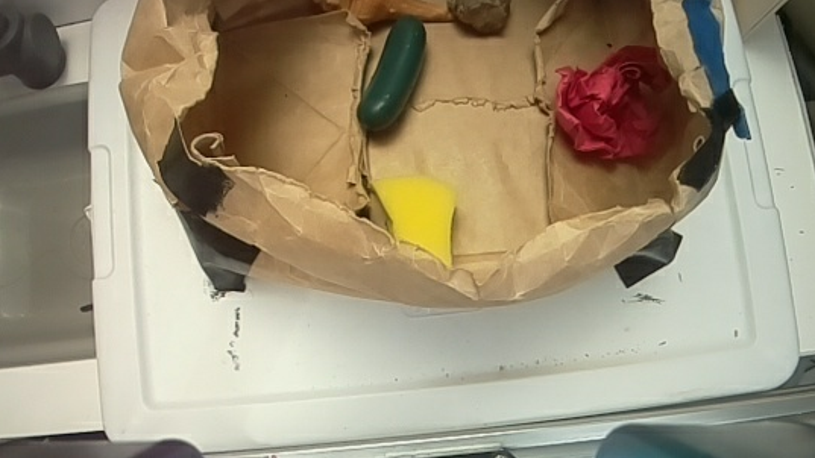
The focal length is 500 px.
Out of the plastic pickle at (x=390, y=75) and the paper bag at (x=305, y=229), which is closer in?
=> the paper bag
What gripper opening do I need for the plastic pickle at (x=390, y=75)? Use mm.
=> 24 millimetres
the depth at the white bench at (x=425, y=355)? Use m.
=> 0.283 metres
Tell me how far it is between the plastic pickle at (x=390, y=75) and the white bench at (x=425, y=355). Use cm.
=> 15.6 centimetres
